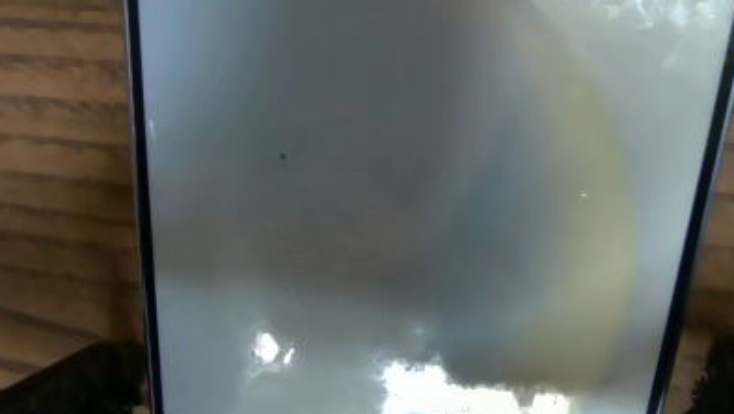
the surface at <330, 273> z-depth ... 9 cm
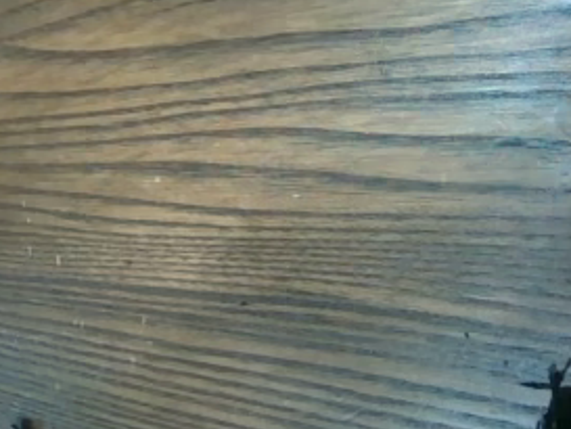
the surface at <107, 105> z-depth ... 18 cm
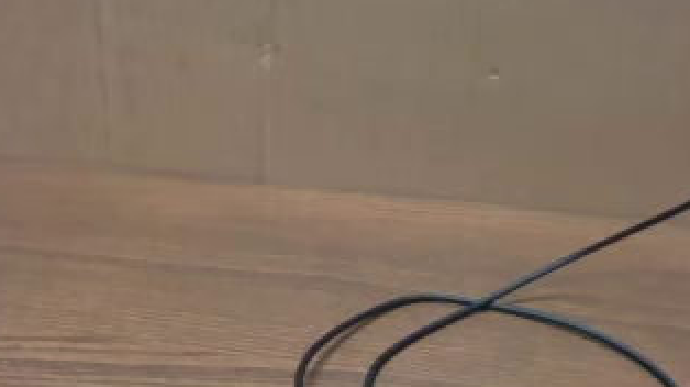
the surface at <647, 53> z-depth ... 55 cm
